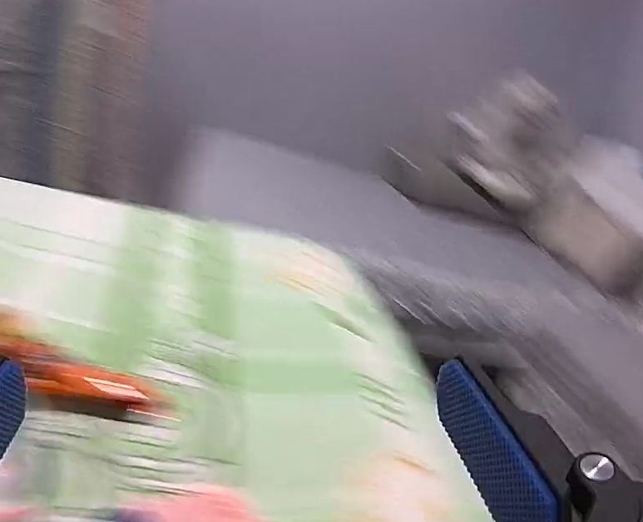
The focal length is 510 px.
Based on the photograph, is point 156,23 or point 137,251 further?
point 156,23

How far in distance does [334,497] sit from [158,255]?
356mm

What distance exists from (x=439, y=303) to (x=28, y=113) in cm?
120.6

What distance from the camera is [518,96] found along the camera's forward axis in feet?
5.927

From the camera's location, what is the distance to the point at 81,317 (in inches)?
16.30

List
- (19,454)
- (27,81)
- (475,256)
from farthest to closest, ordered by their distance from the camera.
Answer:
(475,256)
(27,81)
(19,454)

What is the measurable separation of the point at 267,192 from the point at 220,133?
63.7 cm

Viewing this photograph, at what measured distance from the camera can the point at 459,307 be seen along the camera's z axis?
1.191 metres

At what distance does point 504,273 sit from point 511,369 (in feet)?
0.933

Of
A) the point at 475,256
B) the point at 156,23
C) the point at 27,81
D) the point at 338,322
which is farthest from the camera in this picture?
the point at 156,23

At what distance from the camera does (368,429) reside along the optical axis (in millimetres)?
397

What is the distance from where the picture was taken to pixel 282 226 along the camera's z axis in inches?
46.12

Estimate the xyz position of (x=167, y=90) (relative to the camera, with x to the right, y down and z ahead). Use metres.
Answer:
(-0.569, -0.643, 1.788)

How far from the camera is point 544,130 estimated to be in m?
1.884

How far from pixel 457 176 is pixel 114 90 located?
1.305 meters

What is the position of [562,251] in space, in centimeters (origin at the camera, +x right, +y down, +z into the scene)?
(91.6, -1.8, 178.3)

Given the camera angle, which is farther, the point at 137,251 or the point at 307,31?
the point at 307,31

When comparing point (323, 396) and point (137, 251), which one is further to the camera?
point (137, 251)

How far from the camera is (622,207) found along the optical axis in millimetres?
1757

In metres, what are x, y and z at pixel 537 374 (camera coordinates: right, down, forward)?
(0.553, 0.291, 1.194)

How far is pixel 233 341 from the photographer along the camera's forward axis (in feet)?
1.508

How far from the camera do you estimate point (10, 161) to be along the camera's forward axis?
125.6 cm

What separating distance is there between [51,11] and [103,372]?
48.78 inches
